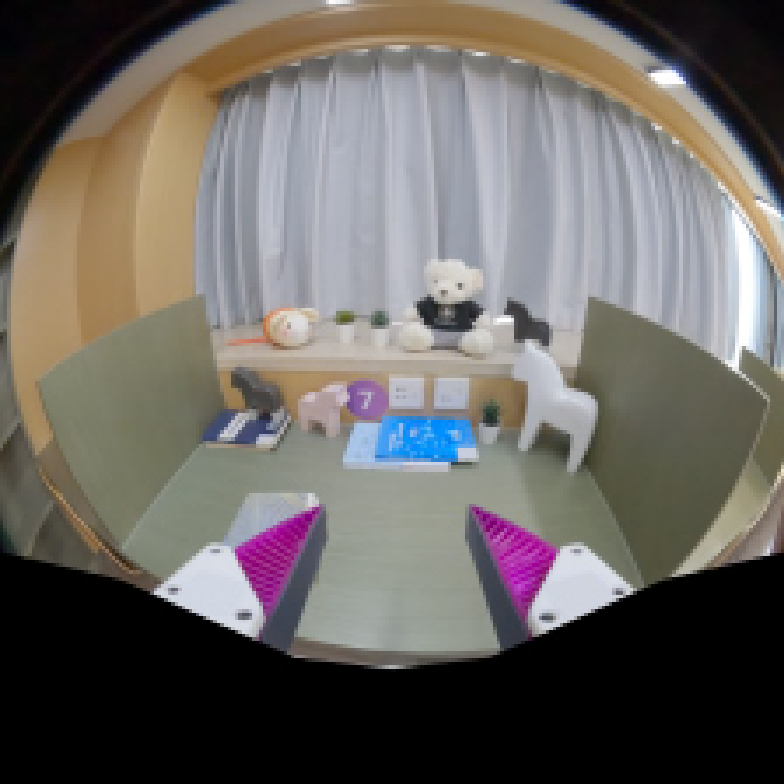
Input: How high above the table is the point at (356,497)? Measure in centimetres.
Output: 0.0 cm
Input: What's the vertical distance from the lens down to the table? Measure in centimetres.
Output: 46.1 cm
